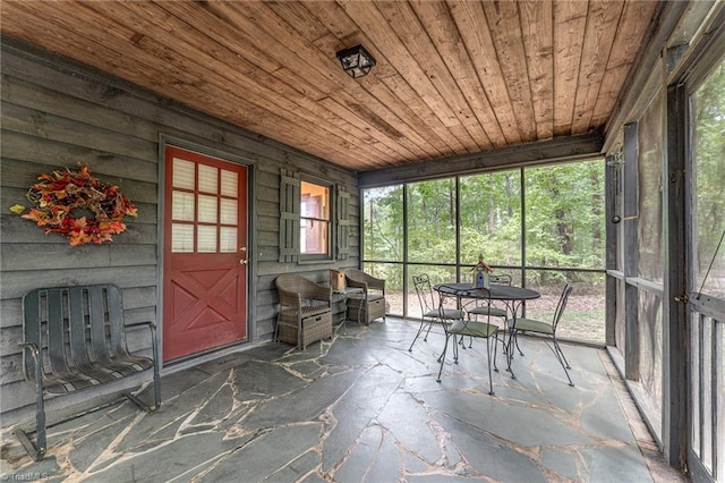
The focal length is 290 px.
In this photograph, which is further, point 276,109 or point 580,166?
point 580,166

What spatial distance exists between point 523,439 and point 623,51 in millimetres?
2777

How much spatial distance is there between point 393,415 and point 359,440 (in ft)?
1.22

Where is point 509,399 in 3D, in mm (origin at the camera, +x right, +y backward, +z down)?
(1195, -2371, 1288)

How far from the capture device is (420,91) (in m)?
2.63

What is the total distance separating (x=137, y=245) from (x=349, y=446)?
2.41 meters

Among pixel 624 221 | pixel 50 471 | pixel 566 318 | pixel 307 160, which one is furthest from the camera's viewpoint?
pixel 566 318

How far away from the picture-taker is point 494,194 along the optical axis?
260 inches

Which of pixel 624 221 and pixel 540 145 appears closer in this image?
pixel 624 221

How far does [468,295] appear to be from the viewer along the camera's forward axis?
2842 millimetres

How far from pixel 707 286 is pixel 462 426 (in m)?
1.57

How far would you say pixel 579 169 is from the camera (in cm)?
599

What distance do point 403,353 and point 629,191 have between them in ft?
9.07

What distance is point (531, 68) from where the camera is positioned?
2301 millimetres

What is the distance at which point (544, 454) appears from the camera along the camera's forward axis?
175 cm

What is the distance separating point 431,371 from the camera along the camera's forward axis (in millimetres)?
2887

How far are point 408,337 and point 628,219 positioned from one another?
2691mm

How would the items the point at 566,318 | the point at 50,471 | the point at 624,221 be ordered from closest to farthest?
the point at 50,471 < the point at 624,221 < the point at 566,318

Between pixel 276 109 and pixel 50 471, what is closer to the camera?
pixel 50 471

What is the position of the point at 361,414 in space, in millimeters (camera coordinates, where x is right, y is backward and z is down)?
(-4, -2145, 1273)

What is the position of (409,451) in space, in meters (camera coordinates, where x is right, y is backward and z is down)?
(0.28, -1.76, 1.27)

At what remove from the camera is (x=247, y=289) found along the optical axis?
356 cm

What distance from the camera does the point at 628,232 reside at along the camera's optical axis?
272 cm
